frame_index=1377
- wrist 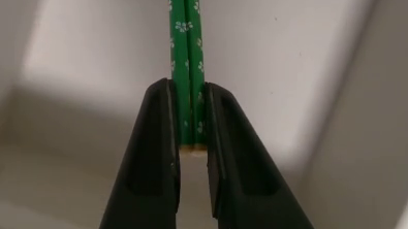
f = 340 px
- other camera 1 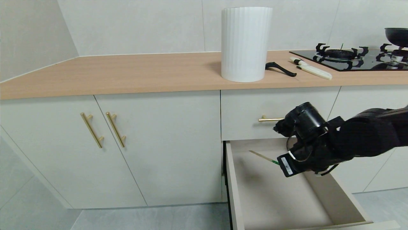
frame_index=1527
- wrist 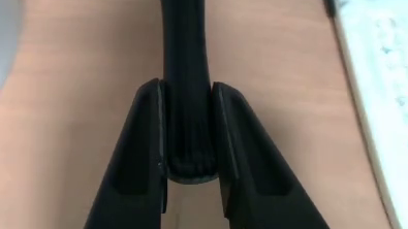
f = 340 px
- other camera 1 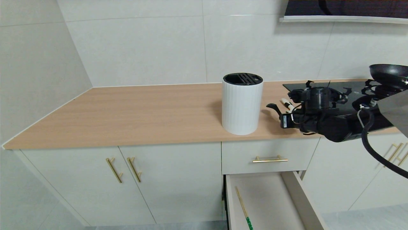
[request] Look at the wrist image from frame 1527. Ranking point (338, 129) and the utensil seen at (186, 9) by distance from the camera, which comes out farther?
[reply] point (338, 129)
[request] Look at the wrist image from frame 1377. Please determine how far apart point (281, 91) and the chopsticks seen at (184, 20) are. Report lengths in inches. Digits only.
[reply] 9.8
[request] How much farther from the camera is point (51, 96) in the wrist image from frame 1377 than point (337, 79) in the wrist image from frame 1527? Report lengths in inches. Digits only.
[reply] 5.1
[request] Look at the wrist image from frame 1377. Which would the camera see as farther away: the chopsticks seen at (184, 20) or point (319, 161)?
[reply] point (319, 161)
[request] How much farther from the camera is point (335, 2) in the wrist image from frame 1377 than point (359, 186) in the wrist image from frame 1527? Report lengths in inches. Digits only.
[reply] 7.1
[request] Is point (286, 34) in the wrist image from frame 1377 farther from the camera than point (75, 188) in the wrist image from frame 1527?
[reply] yes
